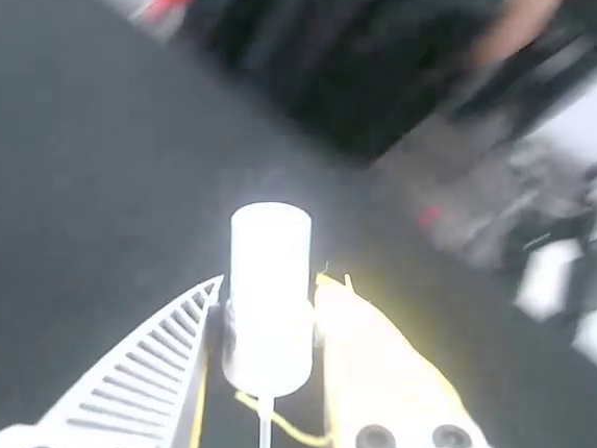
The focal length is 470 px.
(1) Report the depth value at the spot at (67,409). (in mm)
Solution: It's 79 millimeters away.
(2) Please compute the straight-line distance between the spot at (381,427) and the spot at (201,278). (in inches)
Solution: About 13.3 inches, straight-line.
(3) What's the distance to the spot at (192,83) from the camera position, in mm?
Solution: I'd say 507 millimeters.
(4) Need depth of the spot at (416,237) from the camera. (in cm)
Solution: Estimated at 51.1 centimeters.
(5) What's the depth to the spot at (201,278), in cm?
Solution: Around 40.3 centimeters.
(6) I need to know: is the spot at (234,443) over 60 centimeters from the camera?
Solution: no
